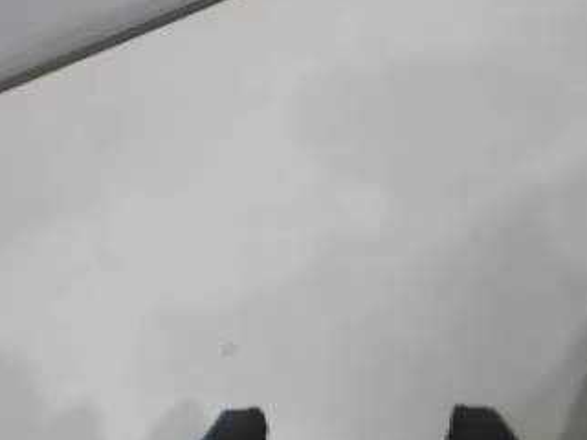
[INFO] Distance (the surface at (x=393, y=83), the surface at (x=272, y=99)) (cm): 4.4
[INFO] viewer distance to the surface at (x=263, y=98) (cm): 31.3
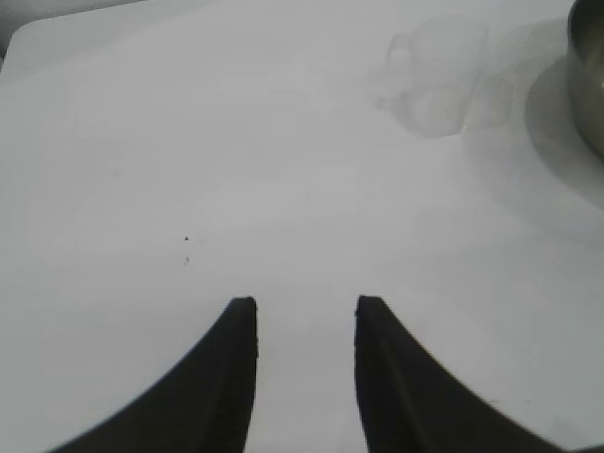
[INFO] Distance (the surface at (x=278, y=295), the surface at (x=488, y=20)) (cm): 36.8
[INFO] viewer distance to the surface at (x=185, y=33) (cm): 55.6
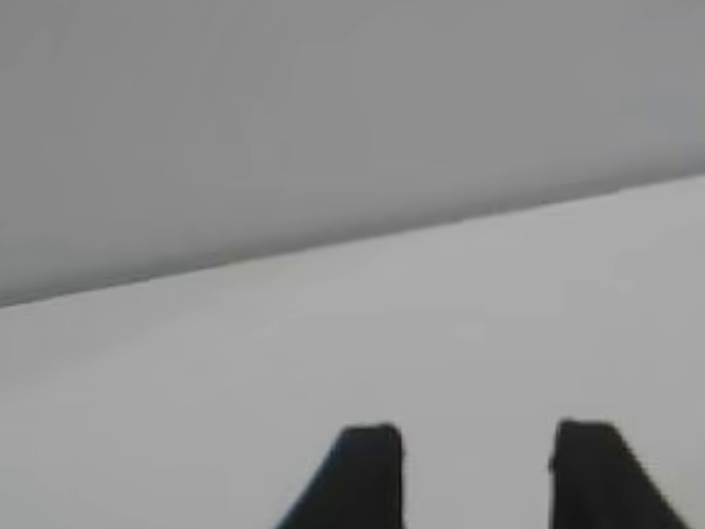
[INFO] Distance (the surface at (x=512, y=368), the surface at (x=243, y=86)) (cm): 13.7
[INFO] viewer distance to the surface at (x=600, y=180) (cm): 49.6
